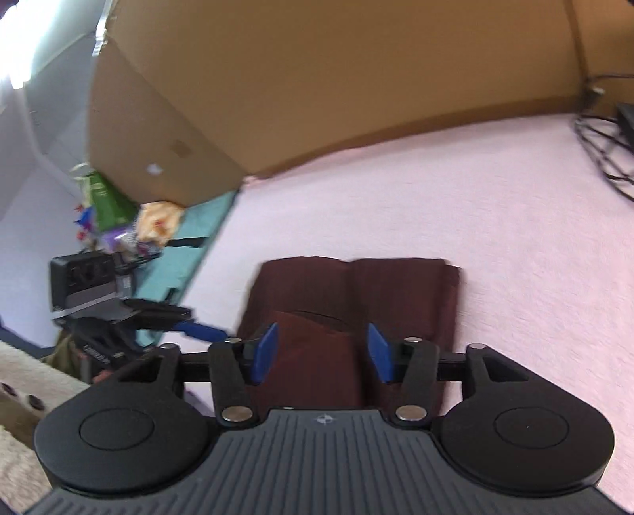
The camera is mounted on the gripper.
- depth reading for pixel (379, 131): 434 mm.
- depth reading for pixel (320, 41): 304 mm.
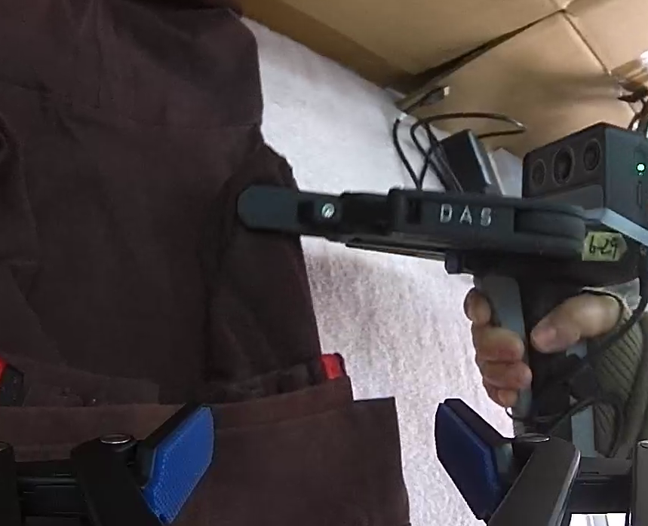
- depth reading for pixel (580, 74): 468 mm.
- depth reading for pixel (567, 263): 226 mm.
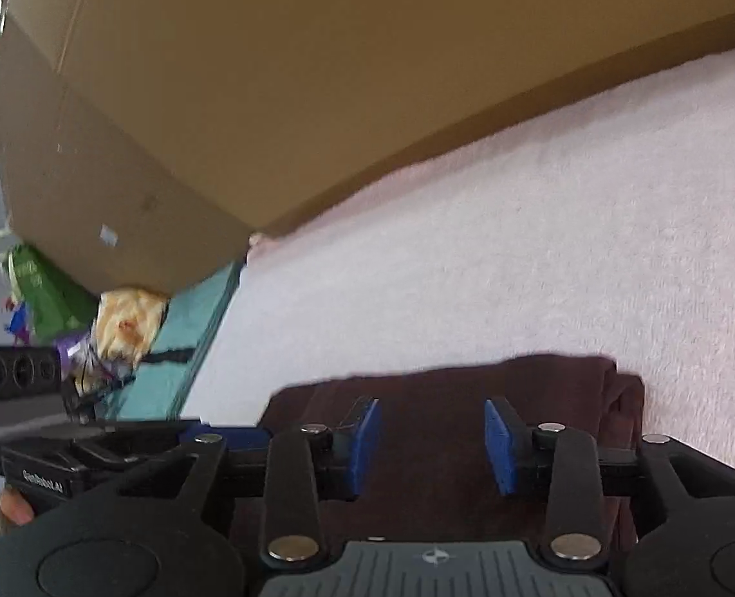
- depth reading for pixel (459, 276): 319 mm.
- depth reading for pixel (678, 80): 258 mm.
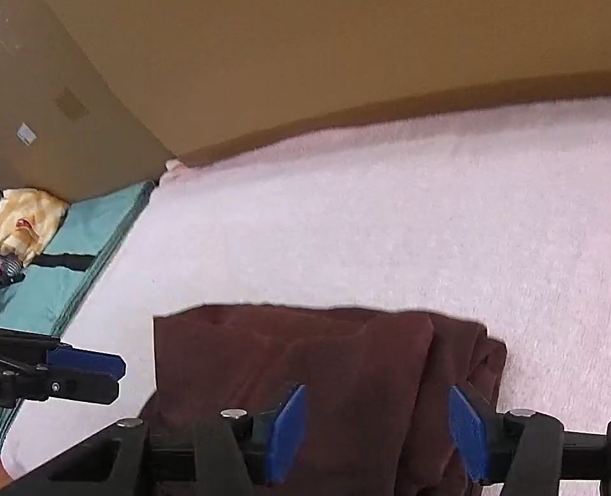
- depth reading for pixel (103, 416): 424 mm.
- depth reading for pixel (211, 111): 560 mm.
